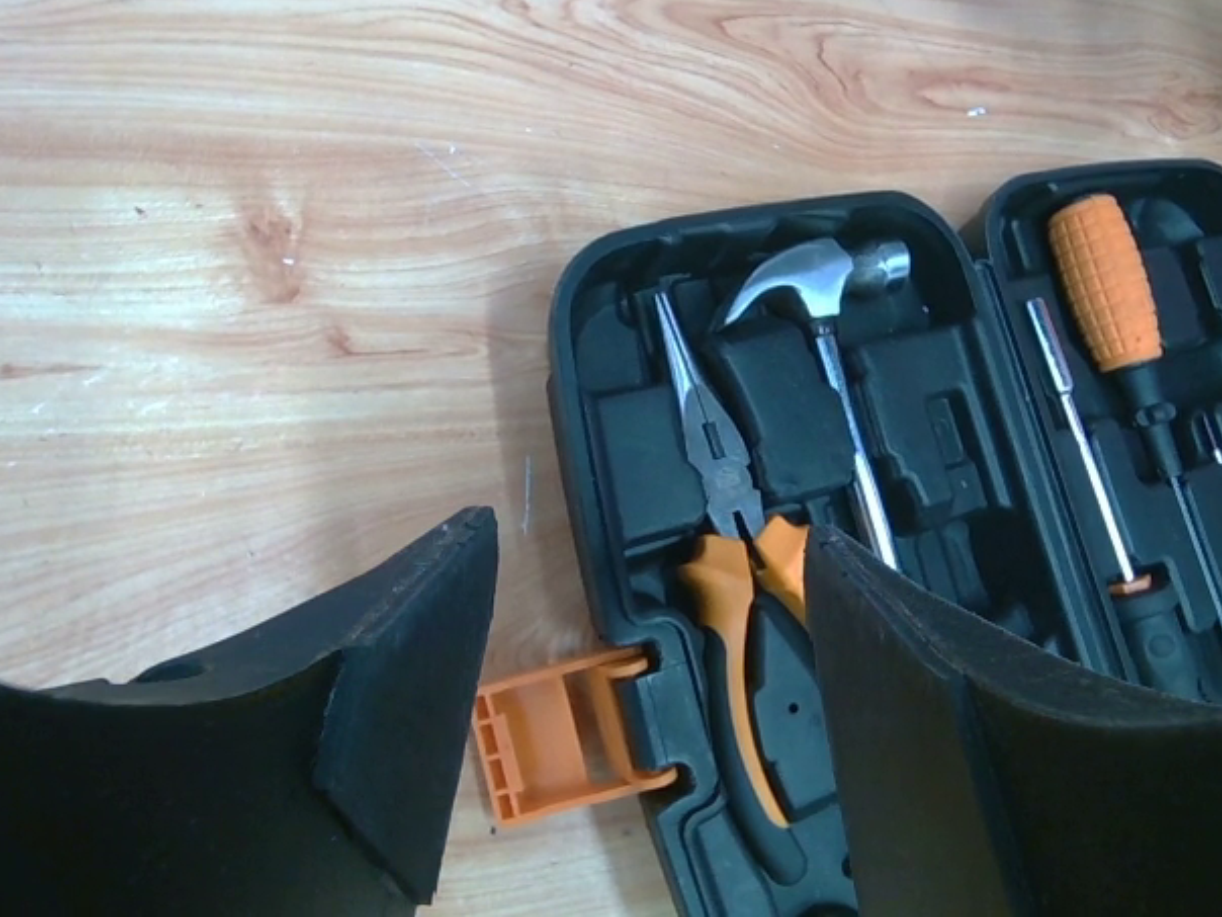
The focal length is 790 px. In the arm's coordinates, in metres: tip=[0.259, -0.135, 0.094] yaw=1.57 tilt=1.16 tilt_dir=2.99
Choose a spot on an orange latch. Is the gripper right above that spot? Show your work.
Orange latch: at (539, 723)
Going straight down, the gripper lands at: (580, 563)
Error right in the picture ≈ -0.004 m
Error up in the picture ≈ -0.040 m
Picture right, in the arm's axes = (cos(yaw), sin(yaw)) = (cos(1.57), sin(1.57)) = (0.001, 1.000)
Picture up, in the arm's axes = (-sin(yaw), cos(yaw)) = (-1.000, 0.001)
Move = error right * picture right + error up * picture up = -0.004 * (0.001, 1.000) + (-0.040) * (-1.000, 0.001) = (0.040, -0.004) m
New position = tip + move = (0.259, -0.135) + (0.040, -0.004) = (0.299, -0.139) m
Length of the move = sqrt(0.040^2 + (-0.004)^2) = 0.040 m
Lined up (within 0.02 m)? 0.040 >= 0.02, so no
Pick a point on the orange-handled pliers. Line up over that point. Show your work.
Orange-handled pliers: at (745, 553)
Going straight down, the gripper lands at: (580, 563)
Error right in the picture ≈ 0.047 m
Error up in the picture ≈ 0.006 m
Picture right, in the arm's axes = (cos(yaw), sin(yaw)) = (cos(1.57), sin(1.57)) = (0.001, 1.000)
Picture up, in the arm's axes = (-sin(yaw), cos(yaw)) = (-1.000, 0.001)
Move = error right * picture right + error up * picture up = 0.047 * (0.001, 1.000) + 0.006 * (-1.000, 0.001) = (-0.006, 0.047) m
New position = tip + move = (0.259, -0.135) + (-0.006, 0.047) = (0.253, -0.088) m
Length of the move = sqrt((-0.006)^2 + 0.047^2) = 0.047 m
Lined up already (within 0.02 m)? 0.047 >= 0.02, so no
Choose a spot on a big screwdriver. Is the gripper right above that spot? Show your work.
Big screwdriver: at (1095, 249)
Going straight down, the gripper lands at: (580, 563)
Error right in the picture ≈ 0.181 m
Error up in the picture ≈ 0.120 m
Picture right, in the arm's axes = (cos(yaw), sin(yaw)) = (cos(1.57), sin(1.57)) = (0.001, 1.000)
Picture up, in the arm's axes = (-sin(yaw), cos(yaw)) = (-1.000, 0.001)
Move = error right * picture right + error up * picture up = 0.181 * (0.001, 1.000) + 0.120 * (-1.000, 0.001) = (-0.120, 0.181) m
New position = tip + move = (0.259, -0.135) + (-0.120, 0.181) = (0.139, 0.046) m
Length of the move = sqrt((-0.120)^2 + 0.181^2) = 0.217 m
Lined up (within 0.02 m)? 0.217 >= 0.02, so no
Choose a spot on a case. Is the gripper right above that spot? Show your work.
Case: at (996, 523)
Going straight down, the gripper lands at: (580, 563)
Error right in the picture ≈ 0.138 m
Error up in the picture ≈ 0.021 m
Picture right, in the arm's axes = (cos(yaw), sin(yaw)) = (cos(1.57), sin(1.57)) = (0.001, 1.000)
Picture up, in the arm's axes = (-sin(yaw), cos(yaw)) = (-1.000, 0.001)
Move = error right * picture right + error up * picture up = 0.138 * (0.001, 1.000) + 0.021 * (-1.000, 0.001) = (-0.021, 0.138) m
New position = tip + move = (0.259, -0.135) + (-0.021, 0.138) = (0.238, 0.003) m
Length of the move = sqrt((-0.021)^2 + 0.138^2) = 0.140 m
Lined up (within 0.02 m)? 0.140 >= 0.02, so no
